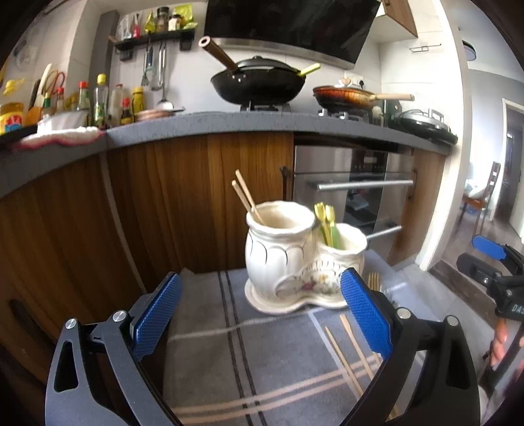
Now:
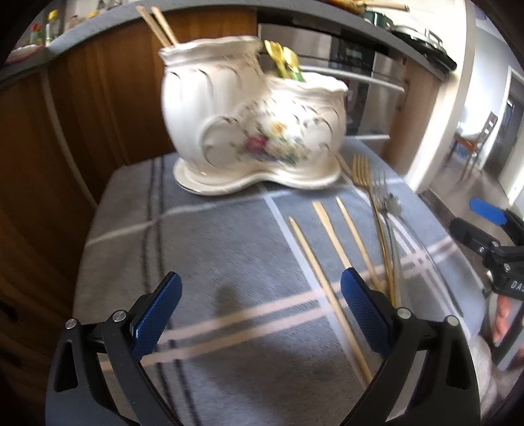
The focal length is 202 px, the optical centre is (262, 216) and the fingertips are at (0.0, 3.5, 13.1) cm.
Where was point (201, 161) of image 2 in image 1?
[273, 295]
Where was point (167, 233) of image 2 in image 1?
[245, 337]
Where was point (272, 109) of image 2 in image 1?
[320, 266]
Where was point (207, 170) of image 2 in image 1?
[274, 300]
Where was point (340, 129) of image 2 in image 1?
[360, 270]
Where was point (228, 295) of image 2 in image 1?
[289, 374]
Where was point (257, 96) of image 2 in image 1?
[312, 259]
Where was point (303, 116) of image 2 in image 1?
[338, 271]
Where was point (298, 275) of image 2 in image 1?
[330, 361]
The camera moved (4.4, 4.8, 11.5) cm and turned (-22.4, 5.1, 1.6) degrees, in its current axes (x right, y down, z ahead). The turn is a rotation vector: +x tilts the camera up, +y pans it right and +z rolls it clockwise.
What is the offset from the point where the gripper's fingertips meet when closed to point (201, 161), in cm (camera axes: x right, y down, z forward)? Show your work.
In image 1: (273, 295)
Lens distortion: small
With the camera's turn undone = (273, 295) rotated by (22.4, -5.1, -1.6) degrees = (256, 212)
Parallax in x = 256 − 201 = 55 px
Pixels from centre = 256 − 262 = -6 px
Depth = (focal length × move right − pixels from centre × move ahead) ÷ parallax = (202 × 4.4 − (-6) × 11.5) ÷ 55 = (888.8 − (-69)) ÷ 55 = 957.8 ÷ 55 = 17.4 cm
Right of the camera ≈ -5.5 cm
Down from the camera ≈ -5.1 cm
From the fingertips = (right, down, depth) − fingertips = (-5.5, -5.1, 17.4) − (0.0, 3.5, 13.1) = (-5.5, -8.6, 4.3) cm
Between the fingers? no
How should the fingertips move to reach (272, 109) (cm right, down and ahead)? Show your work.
In image 1: (320, 266)
Lens distortion: too large to triangulate
Estimated depth ≈ 14.6 cm
Right of the camera ≈ 0.8 cm
Down from the camera ≈ -8.6 cm
From the fingertips = (right, down, depth) − fingertips = (0.8, -8.6, 14.6) − (0.0, 3.5, 13.1) = (0.8, -12.1, 1.5) cm
Between the fingers? no
